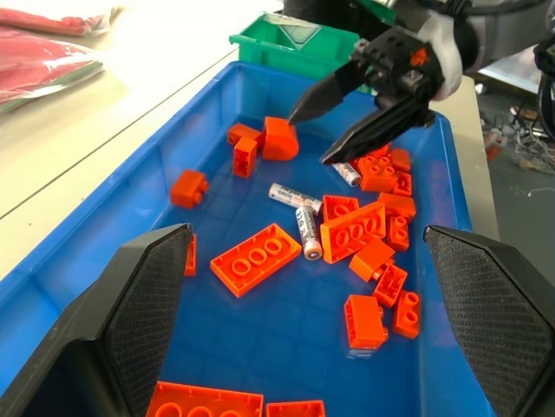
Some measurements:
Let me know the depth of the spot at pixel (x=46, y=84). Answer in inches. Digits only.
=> 14.0
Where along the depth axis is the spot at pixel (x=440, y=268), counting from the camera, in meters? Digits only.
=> 0.095
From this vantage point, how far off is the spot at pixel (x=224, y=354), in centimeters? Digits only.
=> 20.1
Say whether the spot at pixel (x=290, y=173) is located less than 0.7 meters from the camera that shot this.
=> Yes
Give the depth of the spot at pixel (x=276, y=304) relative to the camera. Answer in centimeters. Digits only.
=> 22.8
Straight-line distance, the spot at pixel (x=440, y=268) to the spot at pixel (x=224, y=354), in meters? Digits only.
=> 0.147
